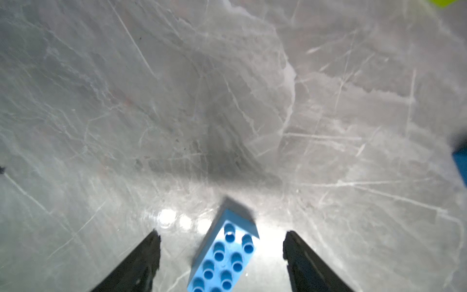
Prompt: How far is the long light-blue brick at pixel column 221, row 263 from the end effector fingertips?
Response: About 1.8 inches from the long light-blue brick at pixel column 221, row 263.

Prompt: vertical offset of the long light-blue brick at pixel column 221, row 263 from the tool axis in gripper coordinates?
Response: The TCP, moving up or down in the gripper's frame to center on the long light-blue brick at pixel column 221, row 263, needs to go 1.7 inches down.

